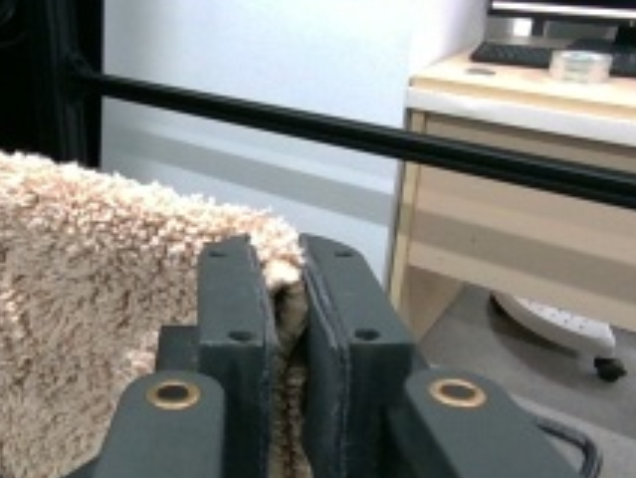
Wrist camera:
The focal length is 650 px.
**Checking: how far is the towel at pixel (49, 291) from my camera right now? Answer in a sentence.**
In this image, the depth of the towel at pixel (49, 291) is roughly 14.5 cm.

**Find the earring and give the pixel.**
I can't find the earring in this picture.

